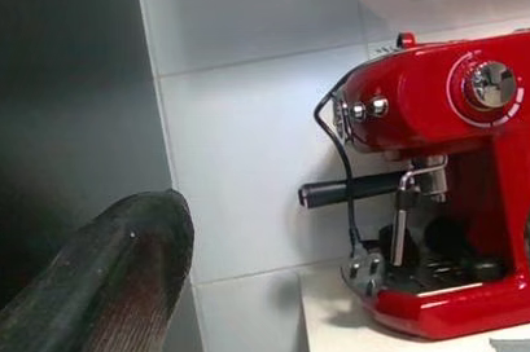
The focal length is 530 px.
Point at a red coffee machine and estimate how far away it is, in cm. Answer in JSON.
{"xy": [464, 110], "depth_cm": 48.3}
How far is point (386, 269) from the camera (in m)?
0.58
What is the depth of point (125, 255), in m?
0.07
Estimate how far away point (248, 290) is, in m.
0.69
